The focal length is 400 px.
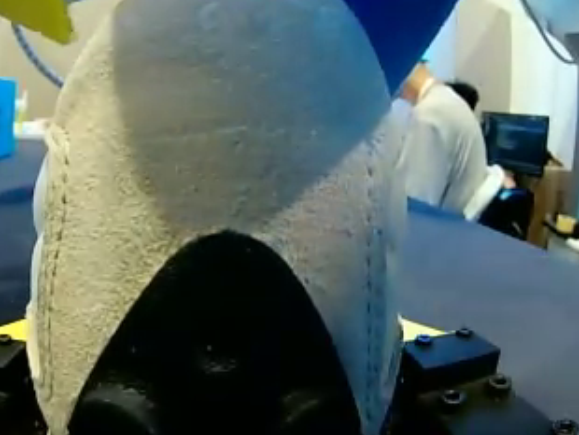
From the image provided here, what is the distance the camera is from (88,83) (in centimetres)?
6.0

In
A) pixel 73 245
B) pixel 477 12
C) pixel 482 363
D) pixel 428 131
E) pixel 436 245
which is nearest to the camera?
pixel 73 245

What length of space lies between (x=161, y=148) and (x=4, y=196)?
0.39 metres

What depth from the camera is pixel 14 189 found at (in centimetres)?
36.4

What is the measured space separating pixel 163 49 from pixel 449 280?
260mm

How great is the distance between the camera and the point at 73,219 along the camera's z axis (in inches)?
2.29

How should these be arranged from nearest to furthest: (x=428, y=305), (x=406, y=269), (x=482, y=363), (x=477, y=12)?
(x=482, y=363) → (x=428, y=305) → (x=406, y=269) → (x=477, y=12)

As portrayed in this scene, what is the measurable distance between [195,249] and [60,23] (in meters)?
0.08

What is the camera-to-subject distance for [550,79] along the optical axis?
2.36 metres

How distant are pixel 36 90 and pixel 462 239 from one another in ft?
8.58

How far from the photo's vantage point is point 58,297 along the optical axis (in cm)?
5.8

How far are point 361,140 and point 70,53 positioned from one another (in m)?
2.60

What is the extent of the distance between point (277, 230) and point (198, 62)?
0.03m

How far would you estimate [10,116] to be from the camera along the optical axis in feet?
1.82

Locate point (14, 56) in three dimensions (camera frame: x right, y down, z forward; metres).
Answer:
(-1.788, -1.023, 1.969)

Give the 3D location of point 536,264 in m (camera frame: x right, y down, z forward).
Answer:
(0.224, 0.049, 0.305)

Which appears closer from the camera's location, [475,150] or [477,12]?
[475,150]

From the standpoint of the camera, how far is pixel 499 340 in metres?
0.19

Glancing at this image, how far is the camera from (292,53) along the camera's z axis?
6.2 centimetres

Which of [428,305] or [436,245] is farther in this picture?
[436,245]

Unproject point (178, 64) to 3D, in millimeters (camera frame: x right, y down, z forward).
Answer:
(-18, -25, 59)

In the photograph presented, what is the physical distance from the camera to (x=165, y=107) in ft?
0.19

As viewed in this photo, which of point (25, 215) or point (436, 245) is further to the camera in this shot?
point (436, 245)
